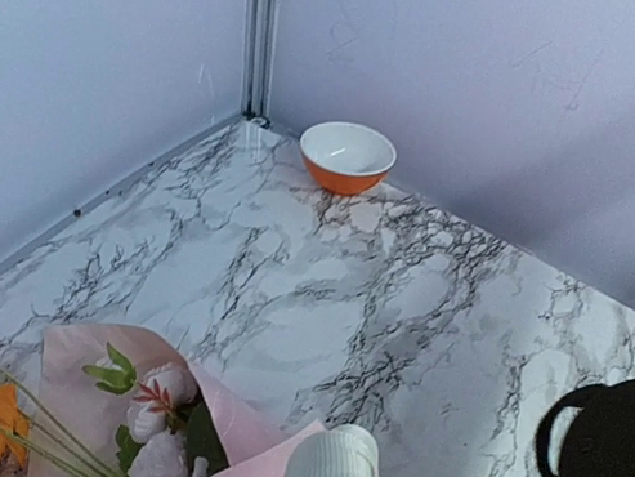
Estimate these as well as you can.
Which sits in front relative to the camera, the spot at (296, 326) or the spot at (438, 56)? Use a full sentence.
Of the spot at (438, 56) and the spot at (296, 326), the one nearer the lens is the spot at (296, 326).

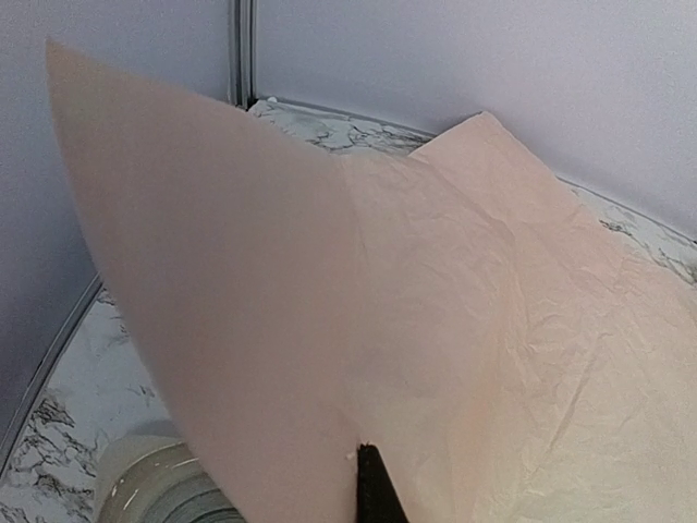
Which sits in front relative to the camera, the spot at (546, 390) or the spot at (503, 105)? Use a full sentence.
Of the spot at (503, 105) and the spot at (546, 390), the one nearer the lens is the spot at (546, 390).

